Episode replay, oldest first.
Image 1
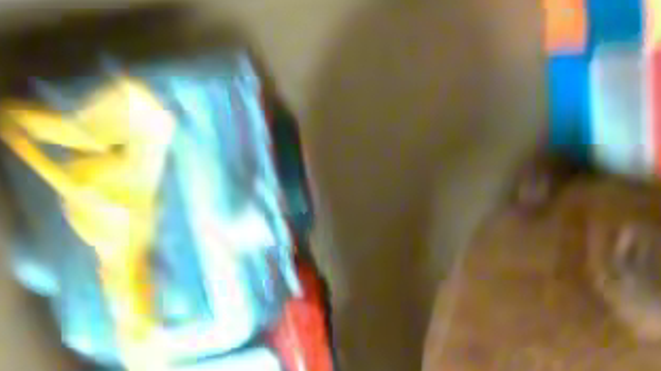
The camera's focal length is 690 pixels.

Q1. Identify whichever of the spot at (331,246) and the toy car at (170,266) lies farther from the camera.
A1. spot at (331,246)

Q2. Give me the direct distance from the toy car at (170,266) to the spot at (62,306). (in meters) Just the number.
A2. 0.021

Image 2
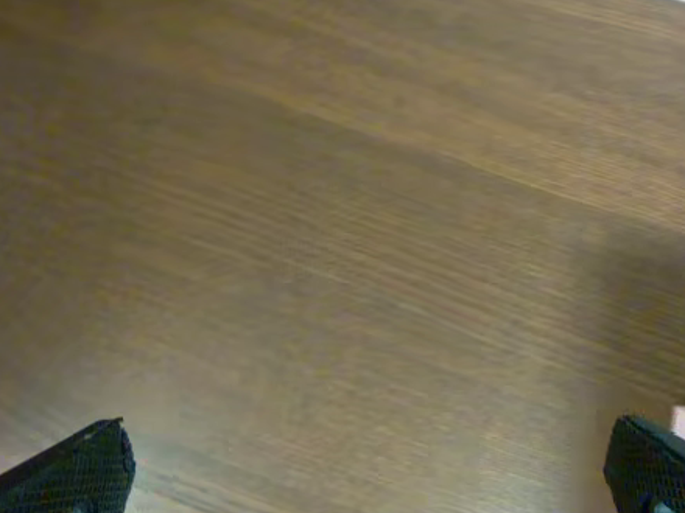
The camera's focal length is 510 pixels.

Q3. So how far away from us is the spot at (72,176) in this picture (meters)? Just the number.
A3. 0.360

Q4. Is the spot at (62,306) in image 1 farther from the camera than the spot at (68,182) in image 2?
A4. no

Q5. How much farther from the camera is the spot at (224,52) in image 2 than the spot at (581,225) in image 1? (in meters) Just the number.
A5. 0.216

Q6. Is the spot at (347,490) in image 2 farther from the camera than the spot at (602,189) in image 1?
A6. yes

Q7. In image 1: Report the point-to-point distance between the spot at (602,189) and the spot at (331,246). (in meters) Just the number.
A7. 0.073

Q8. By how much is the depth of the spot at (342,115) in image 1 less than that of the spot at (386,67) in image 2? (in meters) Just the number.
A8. 0.155

